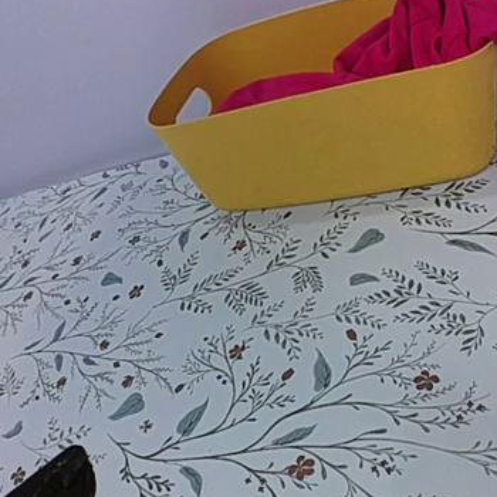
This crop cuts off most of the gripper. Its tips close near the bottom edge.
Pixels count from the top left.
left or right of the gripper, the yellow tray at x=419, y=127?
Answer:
right
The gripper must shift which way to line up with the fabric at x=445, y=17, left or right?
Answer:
right
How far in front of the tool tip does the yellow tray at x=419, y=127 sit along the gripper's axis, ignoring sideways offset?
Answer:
27.4 centimetres
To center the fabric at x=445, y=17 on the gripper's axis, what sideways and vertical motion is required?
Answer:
right by 10.9 centimetres; up by 9.0 centimetres
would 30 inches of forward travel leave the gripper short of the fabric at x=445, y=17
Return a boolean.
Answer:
false
